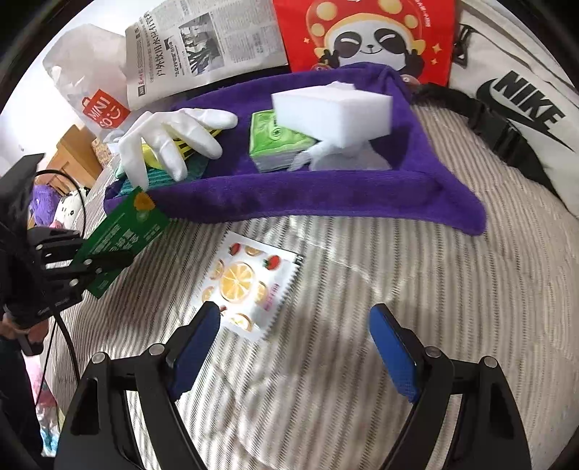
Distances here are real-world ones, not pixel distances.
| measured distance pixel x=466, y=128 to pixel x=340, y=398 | 30.5 cm |
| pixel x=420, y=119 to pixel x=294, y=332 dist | 25.9 cm |
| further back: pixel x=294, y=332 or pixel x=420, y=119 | pixel x=420, y=119 |
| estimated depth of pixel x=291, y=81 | 23.4 cm |
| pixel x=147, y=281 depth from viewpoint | 16.8 cm |
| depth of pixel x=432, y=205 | 12.8 cm |
